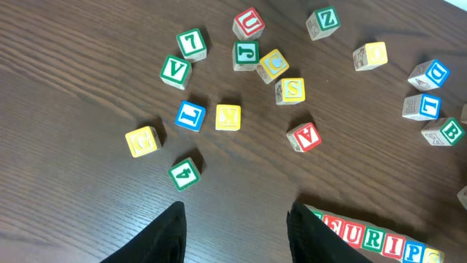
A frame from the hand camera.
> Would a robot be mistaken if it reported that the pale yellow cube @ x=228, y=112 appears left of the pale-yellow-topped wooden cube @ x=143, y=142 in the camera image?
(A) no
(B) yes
(B) yes
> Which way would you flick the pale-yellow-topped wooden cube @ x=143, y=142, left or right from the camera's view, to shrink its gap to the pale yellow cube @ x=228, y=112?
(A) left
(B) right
(B) right
